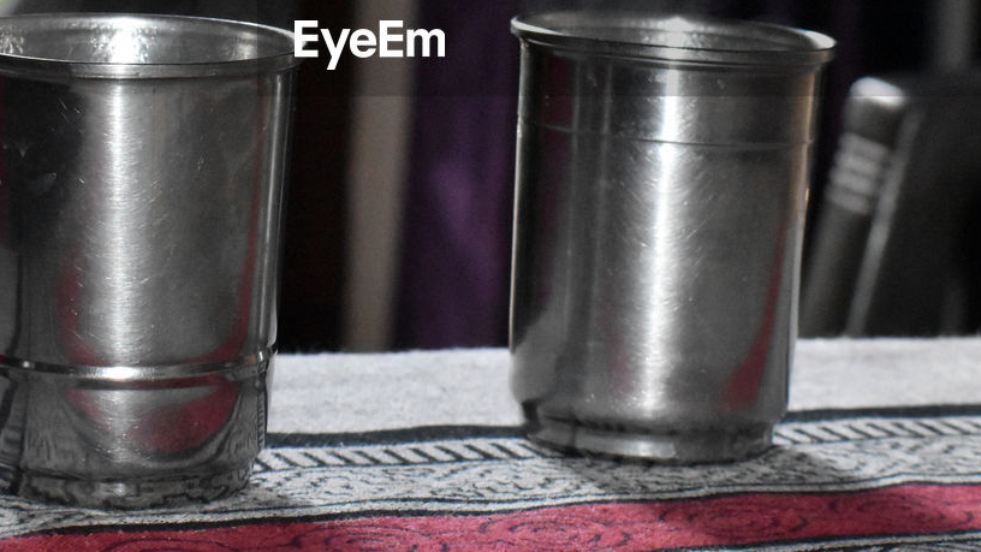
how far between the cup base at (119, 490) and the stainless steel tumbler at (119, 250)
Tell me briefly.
approx 5.8 cm
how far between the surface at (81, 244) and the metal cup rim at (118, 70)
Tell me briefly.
approx 4.0 cm
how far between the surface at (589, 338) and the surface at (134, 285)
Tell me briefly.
approx 11.5 cm
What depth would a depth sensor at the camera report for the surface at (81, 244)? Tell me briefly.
Looks like 51.2 cm.
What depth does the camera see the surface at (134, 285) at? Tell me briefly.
About 51.5 cm.
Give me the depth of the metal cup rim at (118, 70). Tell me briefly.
Depth: 50.4 cm.
